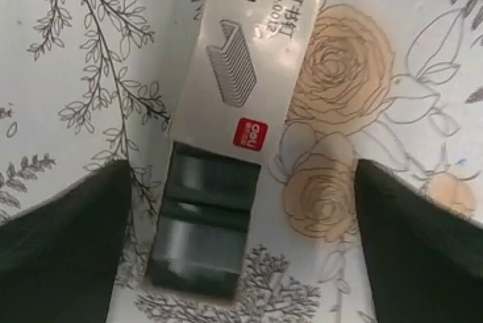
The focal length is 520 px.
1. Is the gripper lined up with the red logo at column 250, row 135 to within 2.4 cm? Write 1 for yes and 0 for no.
1
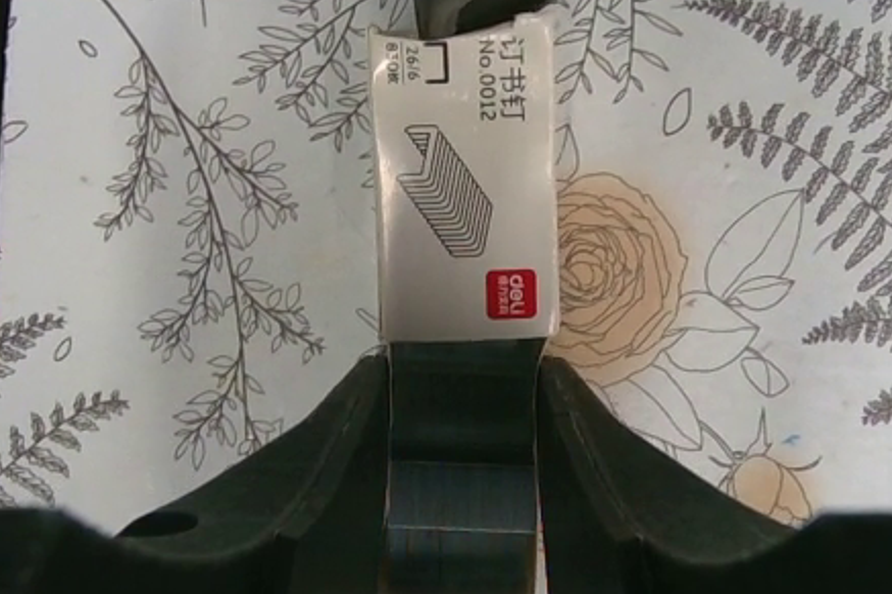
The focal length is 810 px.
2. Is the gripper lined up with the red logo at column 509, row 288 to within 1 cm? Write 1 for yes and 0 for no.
0
